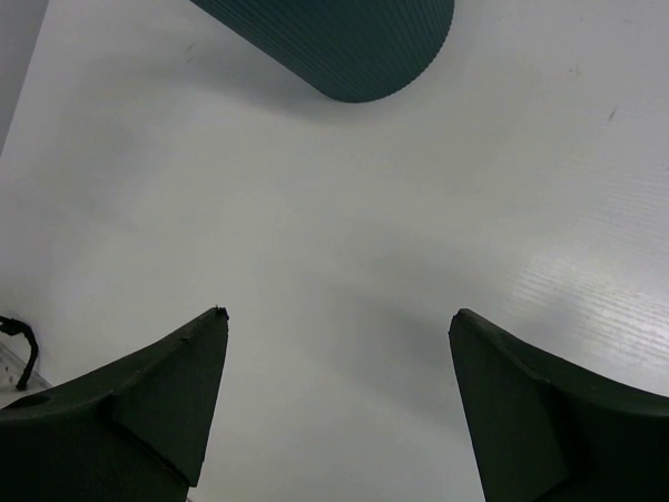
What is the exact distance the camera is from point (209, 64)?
0.528 meters

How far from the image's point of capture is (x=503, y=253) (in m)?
0.351

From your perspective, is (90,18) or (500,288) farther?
(90,18)

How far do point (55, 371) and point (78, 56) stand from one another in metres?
0.454

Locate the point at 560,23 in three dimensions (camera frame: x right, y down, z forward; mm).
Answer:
(186, -187, 353)

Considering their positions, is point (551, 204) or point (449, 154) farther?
point (449, 154)

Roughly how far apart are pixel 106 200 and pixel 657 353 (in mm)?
616

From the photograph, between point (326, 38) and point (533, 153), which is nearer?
point (326, 38)

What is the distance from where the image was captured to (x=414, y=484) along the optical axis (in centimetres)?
36.1

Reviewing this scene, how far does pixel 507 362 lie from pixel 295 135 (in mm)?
398

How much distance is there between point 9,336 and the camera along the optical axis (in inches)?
25.32

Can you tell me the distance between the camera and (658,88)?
31.6 cm

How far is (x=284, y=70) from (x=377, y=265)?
241 millimetres

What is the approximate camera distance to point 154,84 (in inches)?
22.40

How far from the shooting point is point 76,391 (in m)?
0.082

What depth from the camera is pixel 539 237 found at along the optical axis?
340 mm

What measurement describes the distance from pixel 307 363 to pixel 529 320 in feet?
0.668

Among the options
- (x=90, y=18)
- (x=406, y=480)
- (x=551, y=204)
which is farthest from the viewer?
(x=90, y=18)

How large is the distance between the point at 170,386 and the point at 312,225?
1.116ft

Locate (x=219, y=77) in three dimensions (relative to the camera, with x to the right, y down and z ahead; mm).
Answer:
(-134, -204, 517)

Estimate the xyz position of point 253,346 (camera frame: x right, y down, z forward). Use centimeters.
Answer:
(-8.3, 9.8, 45.0)

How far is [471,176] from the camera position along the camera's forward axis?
370 millimetres

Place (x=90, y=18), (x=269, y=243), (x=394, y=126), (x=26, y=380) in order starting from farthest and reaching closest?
(x=90, y=18), (x=26, y=380), (x=269, y=243), (x=394, y=126)
